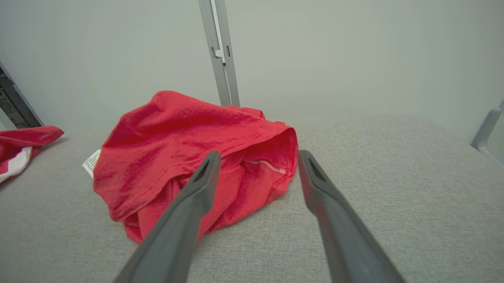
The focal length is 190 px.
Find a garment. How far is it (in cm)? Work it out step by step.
Pixel: (165, 136)
Endpoints: (100, 154), (282, 194)
Size in the image = √((282 − 100)² + (194 − 154)²) = 186 px
Physical size ≈ 21.7 cm
Depth = focal length × physical size / size in the image = 190 × 21.7 / 186 = 22.2 cm
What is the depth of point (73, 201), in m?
0.286
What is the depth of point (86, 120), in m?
0.896
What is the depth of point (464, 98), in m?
0.638
